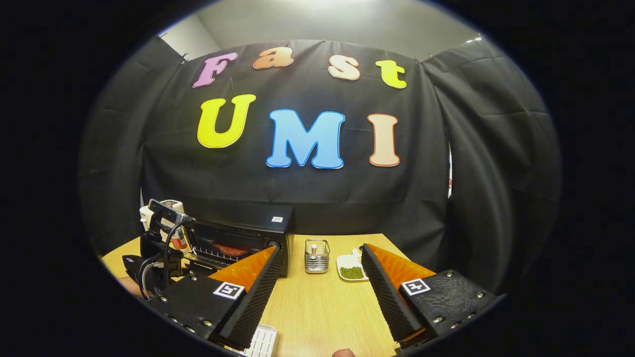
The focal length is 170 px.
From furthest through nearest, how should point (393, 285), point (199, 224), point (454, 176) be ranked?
point (454, 176)
point (199, 224)
point (393, 285)

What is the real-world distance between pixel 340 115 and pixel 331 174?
31.6 centimetres

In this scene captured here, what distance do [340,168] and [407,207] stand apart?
41.0 centimetres

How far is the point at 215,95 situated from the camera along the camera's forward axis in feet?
2.130

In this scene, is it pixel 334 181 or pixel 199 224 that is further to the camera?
pixel 334 181

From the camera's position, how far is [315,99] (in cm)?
69.6

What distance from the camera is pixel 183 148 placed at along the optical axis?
2.123 ft

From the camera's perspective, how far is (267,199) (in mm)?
702

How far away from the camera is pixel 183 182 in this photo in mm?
662

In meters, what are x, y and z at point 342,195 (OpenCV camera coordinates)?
(0.113, 0.084, 0.715)

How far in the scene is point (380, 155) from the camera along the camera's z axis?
71.7 cm

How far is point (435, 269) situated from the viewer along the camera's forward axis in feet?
2.067

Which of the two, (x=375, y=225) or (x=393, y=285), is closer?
(x=393, y=285)

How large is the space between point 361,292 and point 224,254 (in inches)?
15.52

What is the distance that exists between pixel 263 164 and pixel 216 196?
30.8 centimetres

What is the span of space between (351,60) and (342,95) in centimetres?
34.2

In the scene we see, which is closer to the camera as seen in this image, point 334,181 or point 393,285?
point 393,285

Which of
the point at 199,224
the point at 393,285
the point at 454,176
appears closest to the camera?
the point at 393,285

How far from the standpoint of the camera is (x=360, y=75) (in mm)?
706

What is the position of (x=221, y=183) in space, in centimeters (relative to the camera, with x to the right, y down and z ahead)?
(-46.1, 2.6, 68.7)

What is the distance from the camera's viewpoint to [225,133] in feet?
2.202

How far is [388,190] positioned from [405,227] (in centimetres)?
24.2

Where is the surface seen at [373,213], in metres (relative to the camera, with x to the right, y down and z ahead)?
(0.266, 0.184, 0.722)
